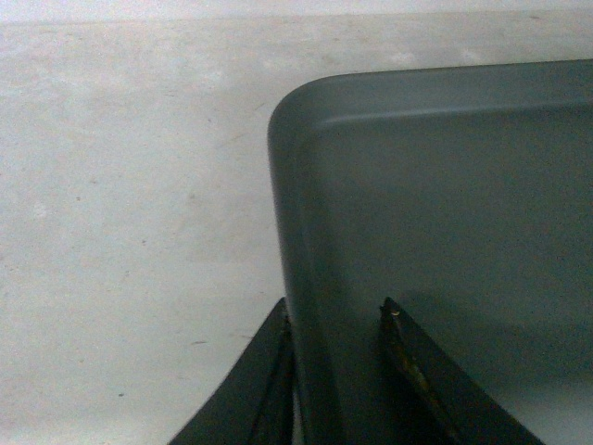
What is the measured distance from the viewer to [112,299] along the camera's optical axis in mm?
107

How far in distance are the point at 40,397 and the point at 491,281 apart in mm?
123

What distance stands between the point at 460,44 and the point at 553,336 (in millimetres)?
187

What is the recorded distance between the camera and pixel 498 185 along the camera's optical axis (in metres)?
0.130

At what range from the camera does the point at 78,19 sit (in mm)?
215

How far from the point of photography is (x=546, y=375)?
9.4 centimetres

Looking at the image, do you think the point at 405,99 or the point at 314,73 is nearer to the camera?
the point at 405,99

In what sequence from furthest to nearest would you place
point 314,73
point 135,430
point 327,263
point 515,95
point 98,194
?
point 314,73 > point 515,95 > point 98,194 > point 327,263 > point 135,430

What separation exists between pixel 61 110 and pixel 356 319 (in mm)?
157

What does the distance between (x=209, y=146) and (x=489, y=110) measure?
0.117 meters

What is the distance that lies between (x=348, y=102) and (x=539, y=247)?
0.279 feet

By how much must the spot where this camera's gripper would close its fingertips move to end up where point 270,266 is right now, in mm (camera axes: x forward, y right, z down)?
(15, -19, -11)

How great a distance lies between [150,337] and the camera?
0.330ft

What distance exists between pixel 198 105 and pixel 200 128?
18 millimetres

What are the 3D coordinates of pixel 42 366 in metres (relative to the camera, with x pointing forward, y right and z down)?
(0.096, -0.067, 0.035)

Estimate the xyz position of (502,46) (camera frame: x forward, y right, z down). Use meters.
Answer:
(0.221, 0.118, -0.109)

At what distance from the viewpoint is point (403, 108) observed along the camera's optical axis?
0.152 meters

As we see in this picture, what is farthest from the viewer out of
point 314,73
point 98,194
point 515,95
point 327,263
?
point 314,73

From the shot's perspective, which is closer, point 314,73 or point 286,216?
point 286,216

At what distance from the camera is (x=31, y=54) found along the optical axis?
19.1 centimetres

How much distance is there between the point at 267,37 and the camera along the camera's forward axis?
0.213m

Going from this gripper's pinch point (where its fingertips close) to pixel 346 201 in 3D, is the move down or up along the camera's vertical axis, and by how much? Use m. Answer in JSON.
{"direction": "up", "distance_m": 0.032}

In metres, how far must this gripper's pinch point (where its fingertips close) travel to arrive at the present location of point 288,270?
0.018

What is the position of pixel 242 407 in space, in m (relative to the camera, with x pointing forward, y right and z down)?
(0.063, -0.010, 0.030)

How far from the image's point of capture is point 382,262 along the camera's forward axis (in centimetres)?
11.2

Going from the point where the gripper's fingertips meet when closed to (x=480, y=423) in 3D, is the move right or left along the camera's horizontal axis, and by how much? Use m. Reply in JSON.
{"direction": "right", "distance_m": 0.020}
